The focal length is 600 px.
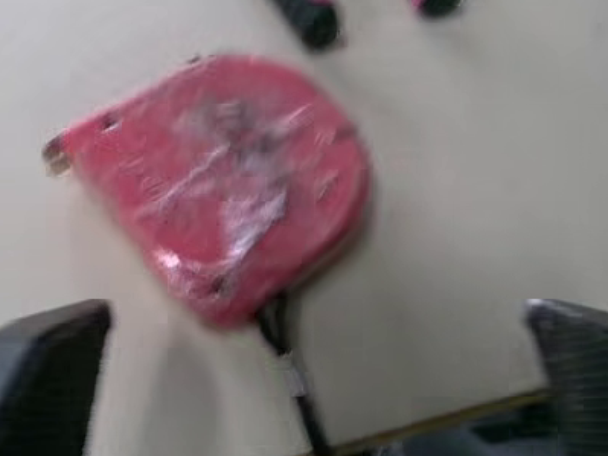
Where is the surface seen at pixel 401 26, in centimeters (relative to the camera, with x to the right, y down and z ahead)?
(2.7, -5.6, 17.1)

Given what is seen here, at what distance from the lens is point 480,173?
0.502 feet

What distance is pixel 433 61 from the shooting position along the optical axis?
0.549ft

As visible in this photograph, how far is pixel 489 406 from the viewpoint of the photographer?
0.13 meters

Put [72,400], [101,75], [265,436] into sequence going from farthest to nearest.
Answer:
1. [101,75]
2. [265,436]
3. [72,400]

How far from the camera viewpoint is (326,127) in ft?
0.44

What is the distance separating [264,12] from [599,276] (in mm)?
109

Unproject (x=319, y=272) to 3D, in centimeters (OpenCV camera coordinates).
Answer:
(0.3, 1.0, 13.5)

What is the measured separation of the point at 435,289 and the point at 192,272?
0.182ft

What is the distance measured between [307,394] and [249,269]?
0.095 ft

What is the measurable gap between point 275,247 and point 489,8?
0.11 metres

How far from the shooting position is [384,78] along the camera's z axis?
0.16m

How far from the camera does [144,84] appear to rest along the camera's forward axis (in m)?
0.15

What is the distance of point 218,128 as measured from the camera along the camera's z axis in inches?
5.14

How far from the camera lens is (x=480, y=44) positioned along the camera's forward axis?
172mm

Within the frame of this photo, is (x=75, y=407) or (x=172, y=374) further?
(x=172, y=374)

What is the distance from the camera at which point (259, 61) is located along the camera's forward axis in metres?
0.14

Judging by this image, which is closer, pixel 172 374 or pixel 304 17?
pixel 172 374

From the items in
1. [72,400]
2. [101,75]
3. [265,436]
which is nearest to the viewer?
[72,400]

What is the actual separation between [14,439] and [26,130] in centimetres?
10.0

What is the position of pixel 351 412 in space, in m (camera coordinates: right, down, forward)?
(0.010, 0.038, 0.121)

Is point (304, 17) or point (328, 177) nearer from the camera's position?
point (328, 177)
